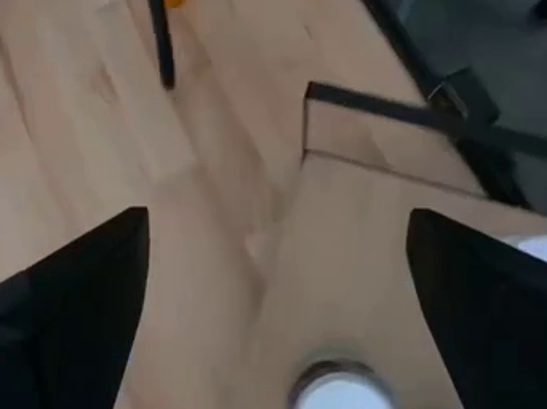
In the gripper frame, the white cap seen at 338,397's up/down displacement from the approach line is 0.149 m down.
The alignment correction needed for the pale board seen at 365,270 in the gripper frame is 0.080 m right and 0.159 m down.
The axial distance from the jaws to the white cap seen at 338,397 is 0.102 m.
The fingertips would draw level with the pale board seen at 365,270 after a forward move of 0.228 m.
